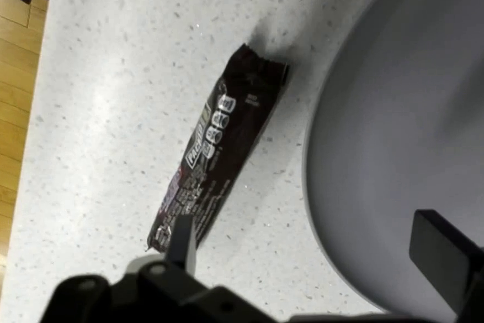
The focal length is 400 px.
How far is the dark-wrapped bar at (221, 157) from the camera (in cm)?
22.0
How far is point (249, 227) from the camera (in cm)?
25.9
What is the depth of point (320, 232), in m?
0.238
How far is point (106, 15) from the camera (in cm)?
20.1
